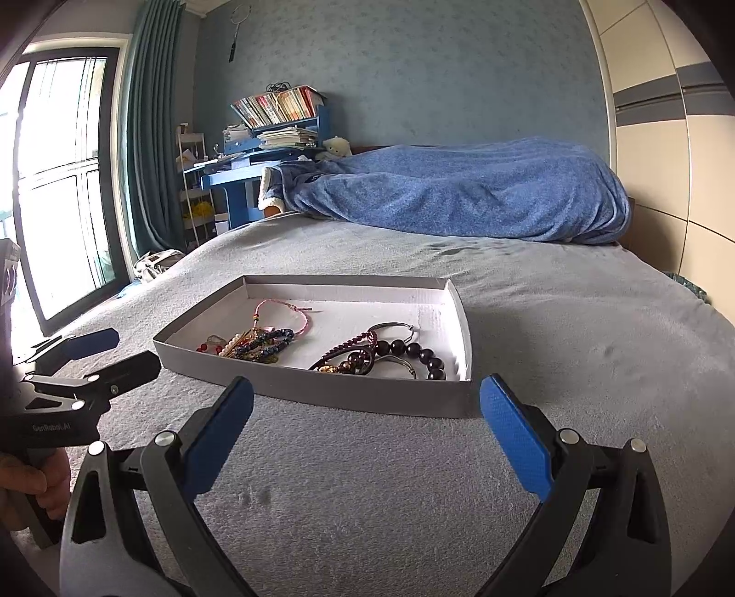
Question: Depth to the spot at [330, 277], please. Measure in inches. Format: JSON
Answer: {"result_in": 14.4}

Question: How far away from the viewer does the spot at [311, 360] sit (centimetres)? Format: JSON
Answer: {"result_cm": 25.9}

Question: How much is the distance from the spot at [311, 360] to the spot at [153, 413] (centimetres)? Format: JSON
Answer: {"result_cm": 16.1}

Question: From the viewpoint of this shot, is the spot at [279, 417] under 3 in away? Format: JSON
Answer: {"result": false}

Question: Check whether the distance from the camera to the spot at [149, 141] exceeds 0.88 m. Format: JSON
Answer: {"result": true}

